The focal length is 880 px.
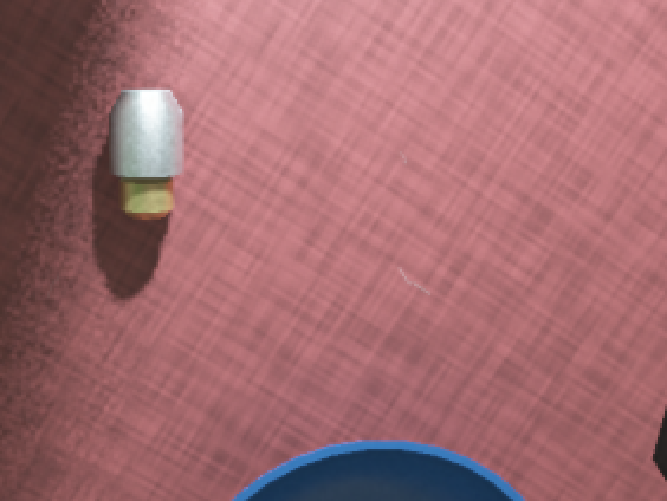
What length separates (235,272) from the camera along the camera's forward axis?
11.69 inches

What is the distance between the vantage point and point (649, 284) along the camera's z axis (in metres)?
0.33

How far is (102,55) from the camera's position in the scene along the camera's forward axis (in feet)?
0.89

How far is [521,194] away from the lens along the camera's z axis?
31.3 centimetres

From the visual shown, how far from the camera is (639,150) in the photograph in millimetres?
319

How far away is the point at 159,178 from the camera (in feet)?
0.88

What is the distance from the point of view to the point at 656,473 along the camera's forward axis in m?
0.35

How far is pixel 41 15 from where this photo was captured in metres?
0.26

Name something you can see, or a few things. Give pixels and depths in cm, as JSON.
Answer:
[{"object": "plug", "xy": [145, 150], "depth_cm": 25.8}]
